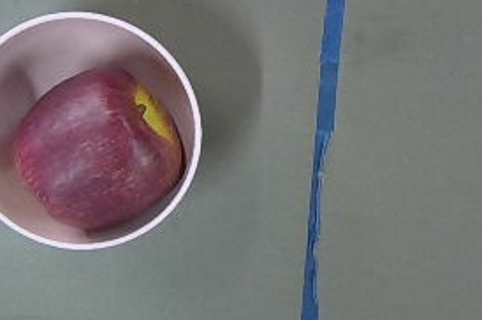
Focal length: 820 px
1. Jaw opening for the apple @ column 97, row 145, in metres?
A gripper closing on the apple @ column 97, row 145 needs an opening of about 0.073 metres.
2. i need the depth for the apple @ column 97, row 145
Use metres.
From the lens, the apple @ column 97, row 145 is about 0.385 metres away.
